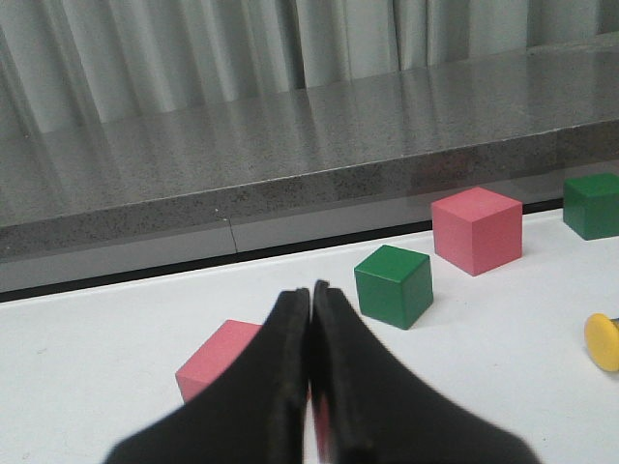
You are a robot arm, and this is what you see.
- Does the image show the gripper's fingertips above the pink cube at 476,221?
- Nope
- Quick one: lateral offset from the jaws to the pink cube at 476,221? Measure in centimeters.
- Right: 15.7 centimeters
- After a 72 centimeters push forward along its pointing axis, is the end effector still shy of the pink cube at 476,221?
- Nope
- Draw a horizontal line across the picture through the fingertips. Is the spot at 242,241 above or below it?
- Above
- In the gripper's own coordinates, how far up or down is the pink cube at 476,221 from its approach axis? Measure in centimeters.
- Down: 8.9 centimeters
